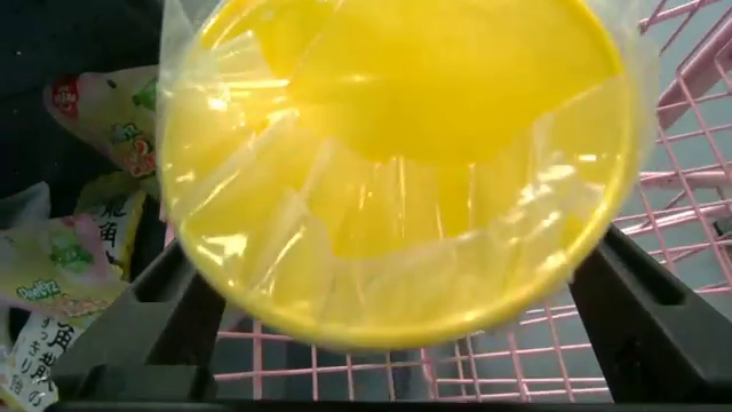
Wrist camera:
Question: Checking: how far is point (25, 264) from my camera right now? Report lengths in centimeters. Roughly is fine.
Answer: About 27 cm

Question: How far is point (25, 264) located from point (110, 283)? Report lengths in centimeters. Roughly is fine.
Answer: About 8 cm

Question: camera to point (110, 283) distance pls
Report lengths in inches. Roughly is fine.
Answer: About 10 in

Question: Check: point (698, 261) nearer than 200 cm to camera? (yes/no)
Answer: Yes

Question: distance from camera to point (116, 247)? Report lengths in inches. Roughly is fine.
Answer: About 18 in

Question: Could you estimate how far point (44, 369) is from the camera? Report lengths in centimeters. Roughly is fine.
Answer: About 43 cm

